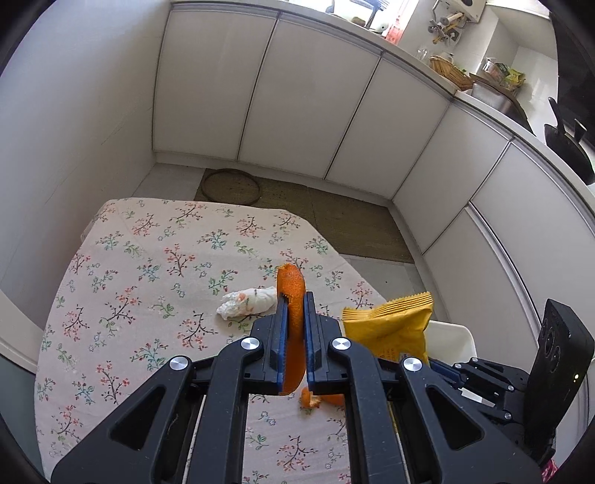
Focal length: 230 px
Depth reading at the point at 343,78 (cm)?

67.9 cm.

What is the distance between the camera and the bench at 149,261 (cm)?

30.8 cm.

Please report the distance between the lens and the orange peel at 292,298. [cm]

11.0 cm.

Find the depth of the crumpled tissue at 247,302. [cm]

30.2 cm.

